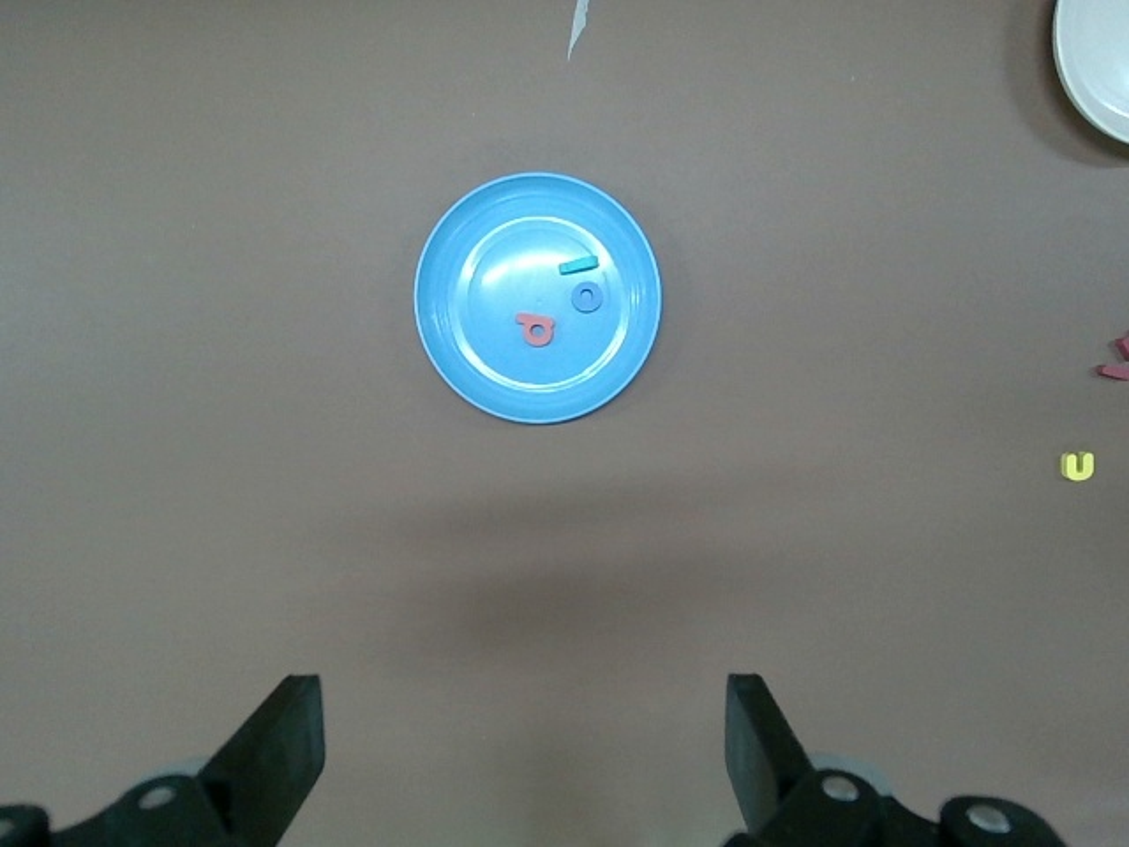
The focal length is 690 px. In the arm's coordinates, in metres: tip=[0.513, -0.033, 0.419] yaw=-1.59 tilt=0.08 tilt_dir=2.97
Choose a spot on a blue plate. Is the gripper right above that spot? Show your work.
Blue plate: pixel (478, 364)
Where the gripper would land: (564, 419)
Offset right in the picture ≈ -0.070 m
Offset up in the picture ≈ 0.049 m
Picture right, in the arm's axes = (cos(yaw), sin(yaw)) = (cos(-1.59), sin(-1.59)) = (-0.019, -1.000)
Picture up, in the arm's axes = (-sin(yaw), cos(yaw)) = (1.000, -0.019)
Move = offset right × picture right + offset up × picture up = -0.070 × (-0.019, -1.000) + 0.049 × (1.000, -0.019) = (0.050, 0.069) m
New position = tip + move = (0.513, -0.033) + (0.050, 0.069) = (0.563, 0.036) m
Distance to move = √(0.050² + 0.069²) = 0.085 m
Lined up (within 0.02 m)? 0.085 ≥ 0.02, so no
